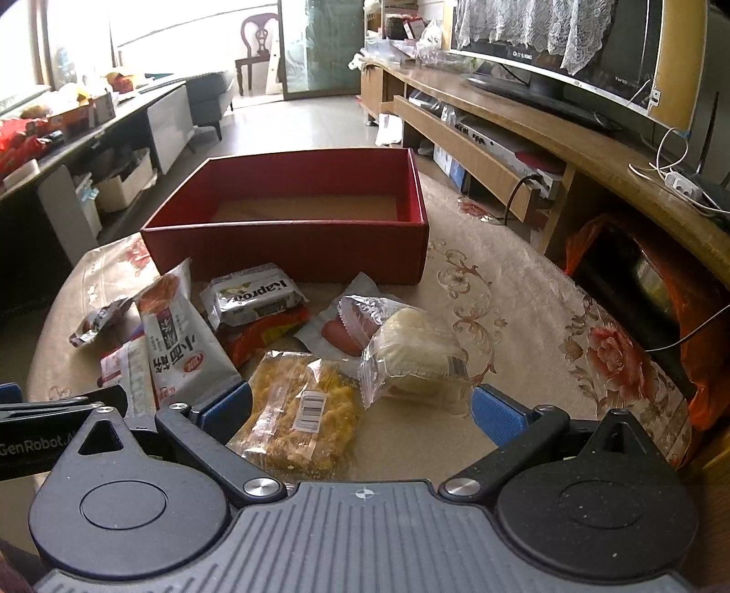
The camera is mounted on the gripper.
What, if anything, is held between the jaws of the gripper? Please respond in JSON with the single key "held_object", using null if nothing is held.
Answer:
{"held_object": null}
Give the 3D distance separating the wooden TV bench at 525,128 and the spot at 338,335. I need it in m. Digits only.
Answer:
0.380
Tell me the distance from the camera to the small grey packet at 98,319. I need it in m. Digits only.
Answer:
0.266
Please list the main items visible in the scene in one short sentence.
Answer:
The scene contains an open box, several packaged items, a floral tablecloth, a television and a wooden bench.
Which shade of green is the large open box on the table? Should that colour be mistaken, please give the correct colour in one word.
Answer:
Red
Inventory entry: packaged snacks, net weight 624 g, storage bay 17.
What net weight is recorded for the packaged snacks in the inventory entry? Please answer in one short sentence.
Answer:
The recorded net weight is 624 g.
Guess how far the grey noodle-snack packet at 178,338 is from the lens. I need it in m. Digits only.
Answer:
0.229
